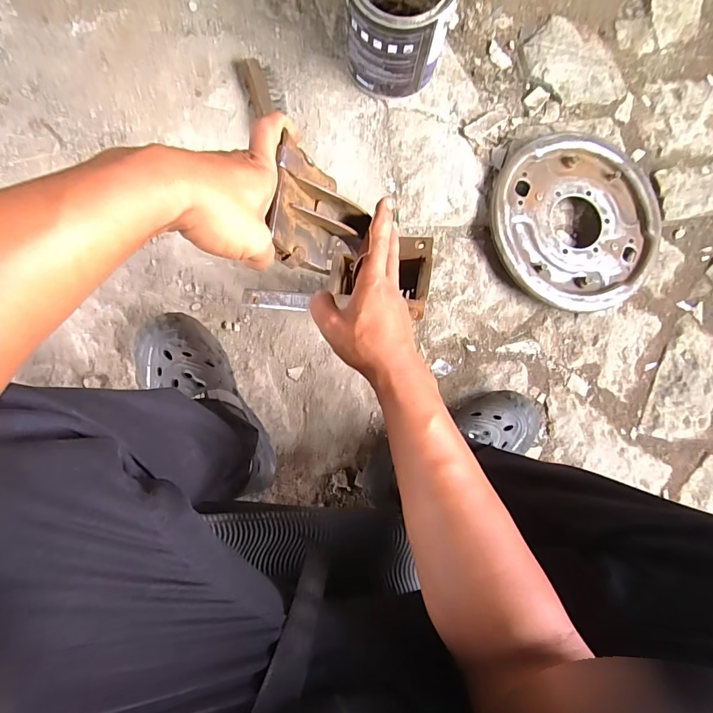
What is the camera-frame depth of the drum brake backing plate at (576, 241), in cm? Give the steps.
Edge pixels: (575, 132), (575, 312)
Real span across the line of sight: about 30.4 cm
Span in the image = 312 - 132 = 180 px
Focal length: about 420 px
Distance from the camera = focal length * real span / span in the image = 420 * 30.4 / 180 = 70.9 cm
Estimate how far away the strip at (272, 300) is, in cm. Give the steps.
Edge pixels: (242, 297), (309, 302)
Real span across the line of sight: about 9.1 cm
Span in the image = sqrt((309 - 242)^2 + (302 - 297)^2) = 67 px
Distance from the camera = focal length * real span / span in the image = 420 * 9.1 / 67 = 57.0 cm
